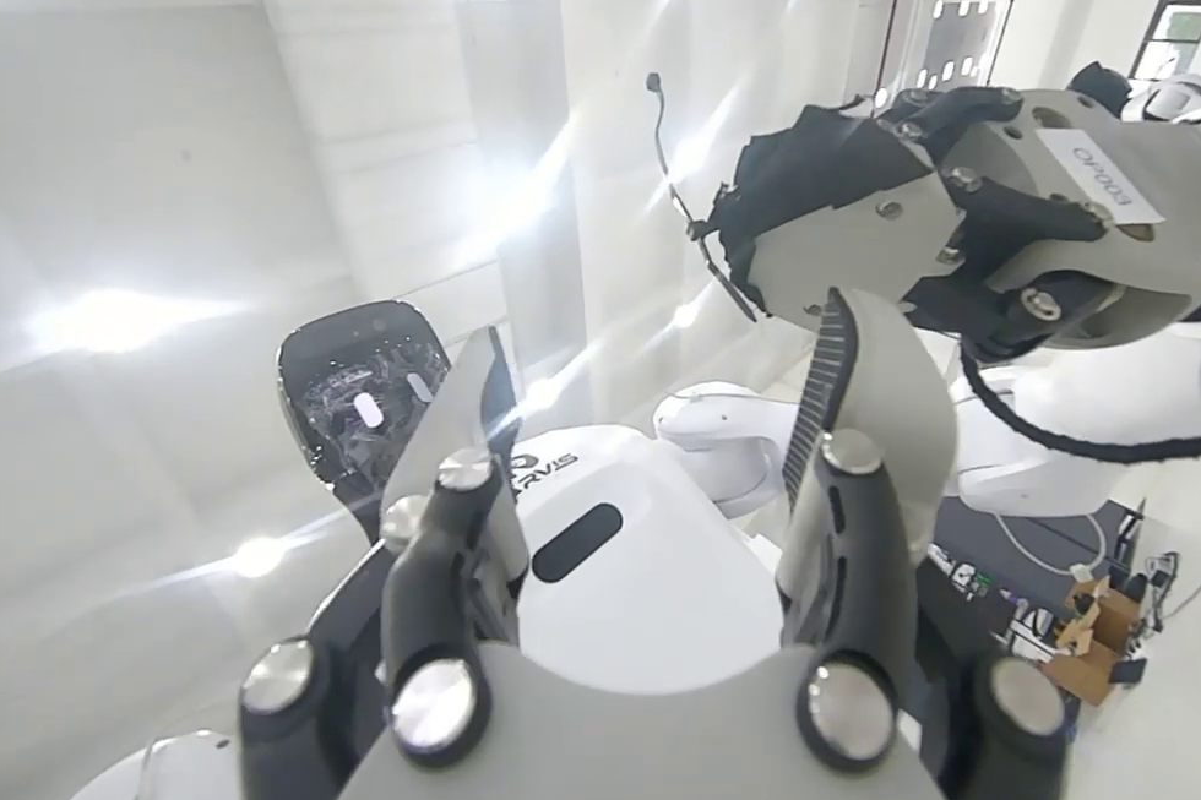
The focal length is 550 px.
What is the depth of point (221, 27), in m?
3.907
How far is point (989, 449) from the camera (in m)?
0.435
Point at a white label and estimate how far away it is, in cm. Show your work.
Pixel: (1102, 180)
Edges: (1057, 128), (1140, 224)
Apparent span = sqrt((1140 - 1057)**2 + (224 - 128)**2) = 127 px
Real span ~ 3.4 cm
Distance = focal length * real span / apparent span = 550 * 3.4 / 127 = 14.7 cm
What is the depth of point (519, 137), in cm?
529.6
